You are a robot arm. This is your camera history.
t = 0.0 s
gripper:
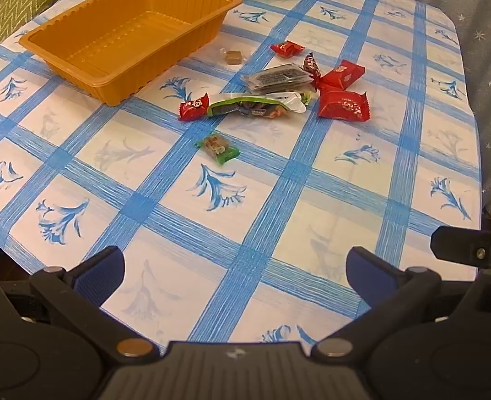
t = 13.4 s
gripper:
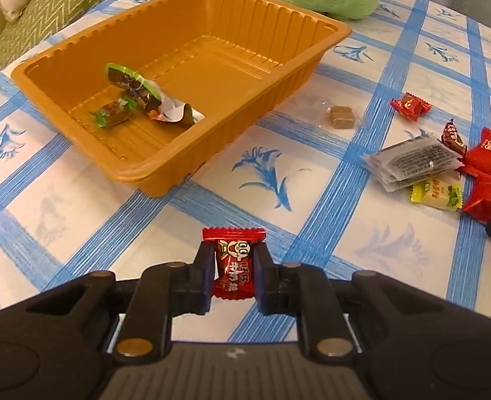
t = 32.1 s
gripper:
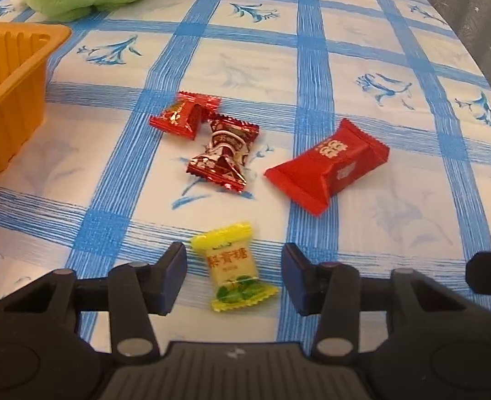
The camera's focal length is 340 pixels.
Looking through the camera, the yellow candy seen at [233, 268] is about 164 mm away.
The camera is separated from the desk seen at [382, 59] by 292 mm.
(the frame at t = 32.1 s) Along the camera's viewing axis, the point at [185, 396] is 51 mm out.
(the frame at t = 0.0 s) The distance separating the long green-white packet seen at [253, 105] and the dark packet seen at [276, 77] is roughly 55 mm.
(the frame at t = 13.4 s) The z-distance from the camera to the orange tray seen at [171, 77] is 342 mm.
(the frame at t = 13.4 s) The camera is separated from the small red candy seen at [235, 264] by 141 mm.
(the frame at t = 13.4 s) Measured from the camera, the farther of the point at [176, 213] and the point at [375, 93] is the point at [375, 93].
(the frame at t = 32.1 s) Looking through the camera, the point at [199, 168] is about 192 mm away.
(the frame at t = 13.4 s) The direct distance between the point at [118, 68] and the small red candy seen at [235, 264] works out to 237 mm.
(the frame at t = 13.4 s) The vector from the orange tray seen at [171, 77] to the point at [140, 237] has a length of 192 mm.
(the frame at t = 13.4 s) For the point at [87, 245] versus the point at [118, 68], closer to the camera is the point at [87, 245].
